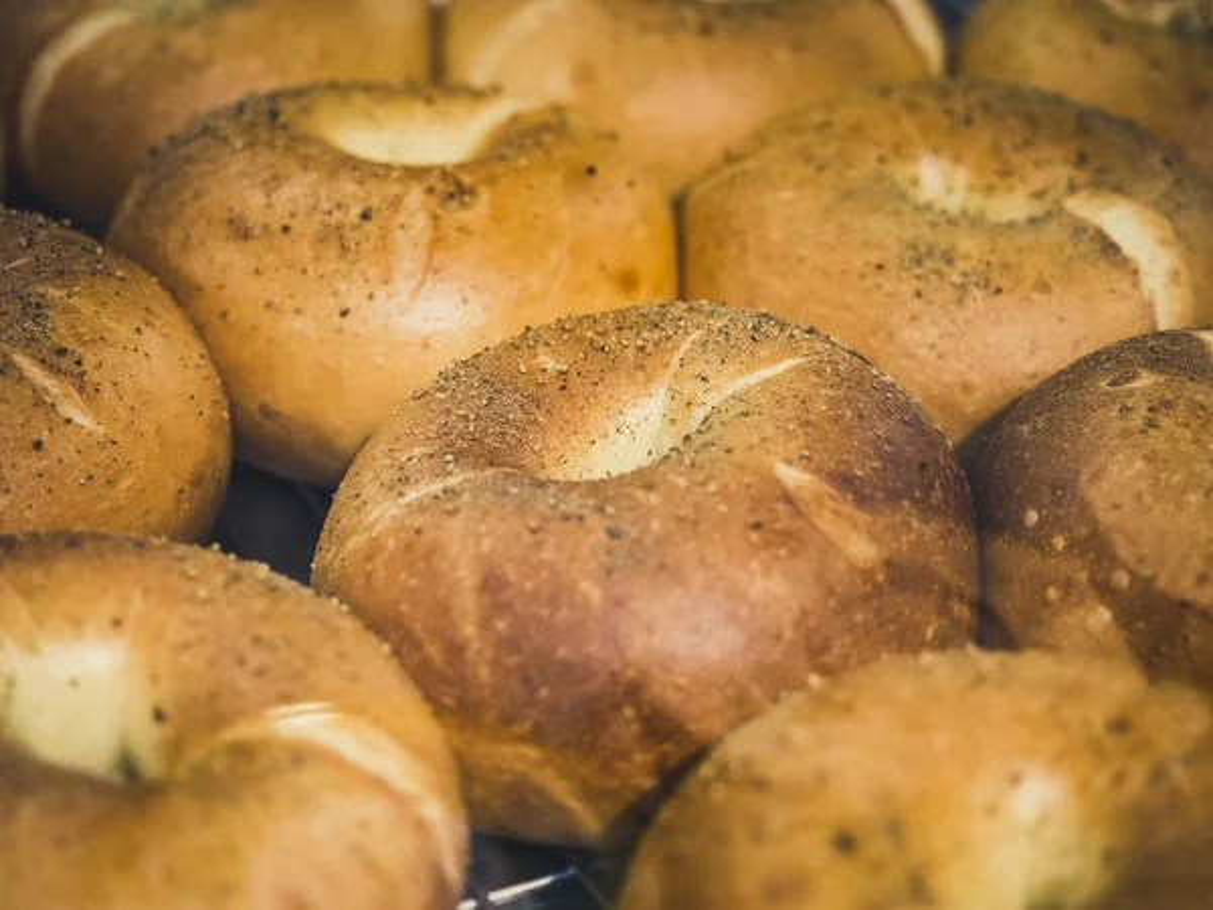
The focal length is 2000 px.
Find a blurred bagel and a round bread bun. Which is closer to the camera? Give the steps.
Blurred bagel: at (385, 249), depth ≈ 39.1 cm
Round bread bun: at (641, 547), depth ≈ 31.4 cm
Comparison: 31.4 < 39.1
Closer to the camera: round bread bun
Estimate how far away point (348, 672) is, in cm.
29.8
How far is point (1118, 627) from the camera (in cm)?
32.9
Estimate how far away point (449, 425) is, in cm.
34.7
